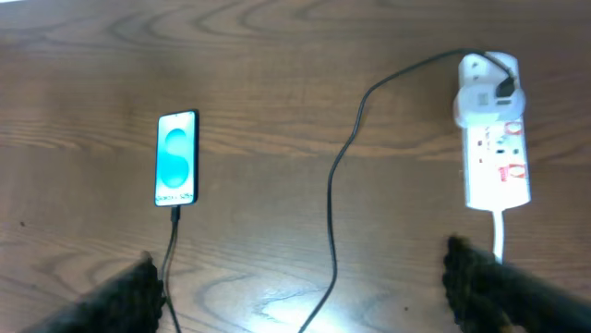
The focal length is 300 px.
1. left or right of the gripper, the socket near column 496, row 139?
right
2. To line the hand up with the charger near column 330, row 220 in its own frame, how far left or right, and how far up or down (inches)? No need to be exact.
2 right; 7 down
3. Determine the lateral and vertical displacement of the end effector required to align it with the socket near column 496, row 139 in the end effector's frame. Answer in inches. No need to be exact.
10 right; 2 down
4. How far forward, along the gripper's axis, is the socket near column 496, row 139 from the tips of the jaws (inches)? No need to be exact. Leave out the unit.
11
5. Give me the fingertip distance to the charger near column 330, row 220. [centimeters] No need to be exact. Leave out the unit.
34
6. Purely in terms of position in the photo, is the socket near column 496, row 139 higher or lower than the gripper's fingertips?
higher
